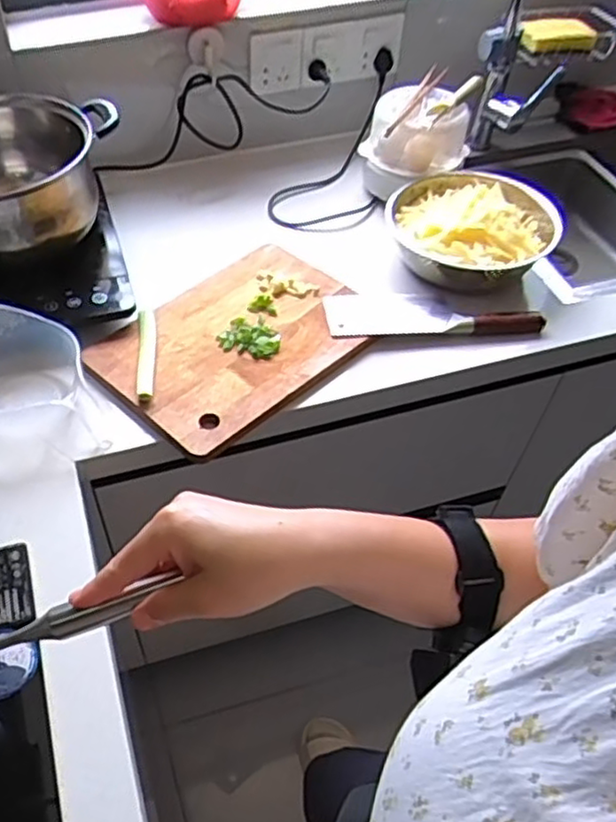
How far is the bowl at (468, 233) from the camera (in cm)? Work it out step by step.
Opposite edges: (386, 223), (565, 224)
Actual size: about 25.2 cm
Size in the image = sqrt((565 - 386)^2 + (224 - 223)^2) = 179 px
Focal length: about 690 px
Distance = focal length * actual size / size in the image = 690 * 25.2 / 179 = 97.1 cm
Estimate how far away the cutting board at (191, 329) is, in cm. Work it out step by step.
Opposite edges: (128, 411), (344, 286)
Actual size: about 32.7 cm
Size in the image = sqrt((344 - 128)^2 + (411 - 286)^2) = 250 px
Distance = focal length * actual size / size in the image = 690 * 32.7 / 250 = 90.3 cm
